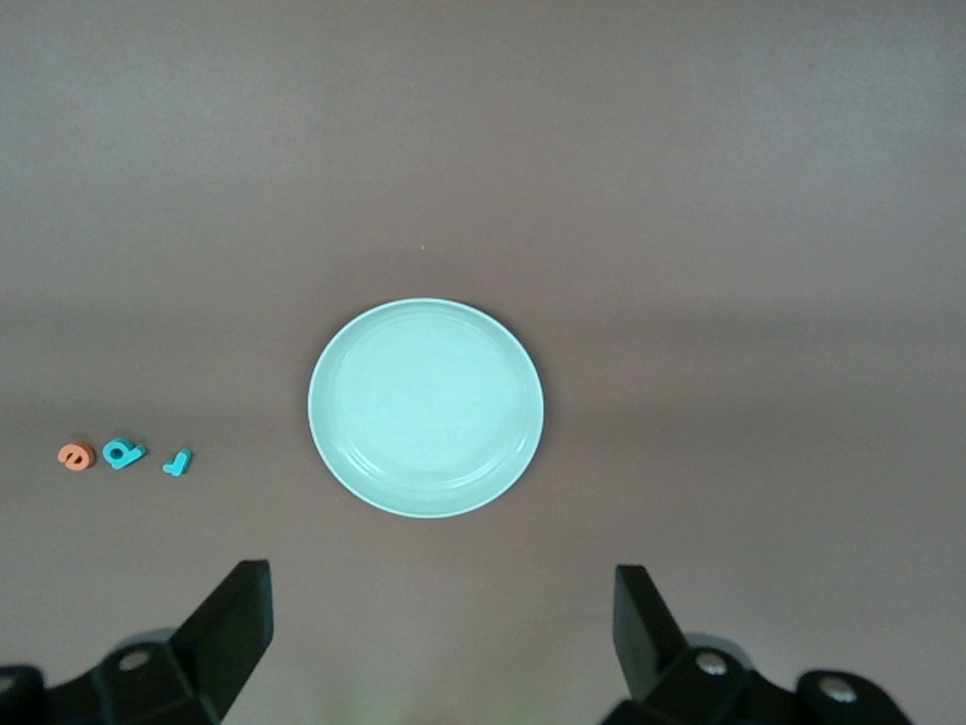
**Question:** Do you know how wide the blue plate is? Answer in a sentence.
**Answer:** For the blue plate, the width is 19.7 cm.

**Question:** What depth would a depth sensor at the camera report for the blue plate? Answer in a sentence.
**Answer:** The camera sees the blue plate at a depth of 51.0 cm.

